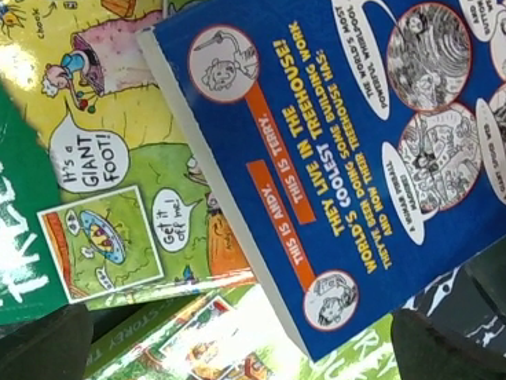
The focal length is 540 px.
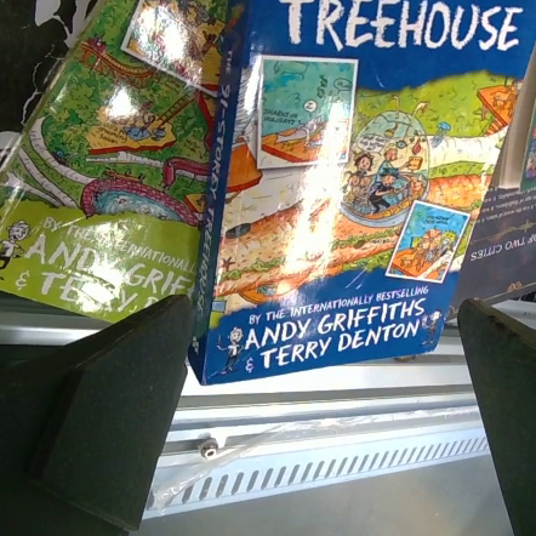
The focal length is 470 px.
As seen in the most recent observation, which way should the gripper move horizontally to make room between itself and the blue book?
left
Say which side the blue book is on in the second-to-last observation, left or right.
right
